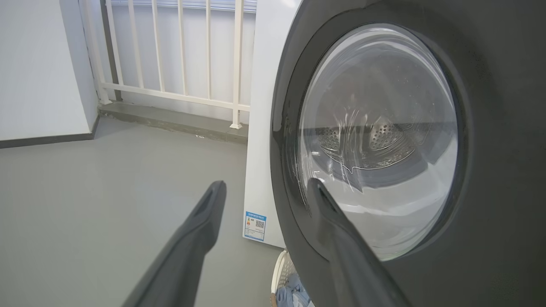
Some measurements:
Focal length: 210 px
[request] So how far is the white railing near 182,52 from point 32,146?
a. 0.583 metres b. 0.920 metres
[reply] b
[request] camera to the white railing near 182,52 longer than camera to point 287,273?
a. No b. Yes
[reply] b
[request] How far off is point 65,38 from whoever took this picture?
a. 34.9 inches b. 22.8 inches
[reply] a
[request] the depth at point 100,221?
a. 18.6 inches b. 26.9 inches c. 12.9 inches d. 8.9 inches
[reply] b
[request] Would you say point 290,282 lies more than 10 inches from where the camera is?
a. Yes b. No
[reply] a
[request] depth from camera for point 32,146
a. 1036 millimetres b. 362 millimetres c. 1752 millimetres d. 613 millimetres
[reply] a
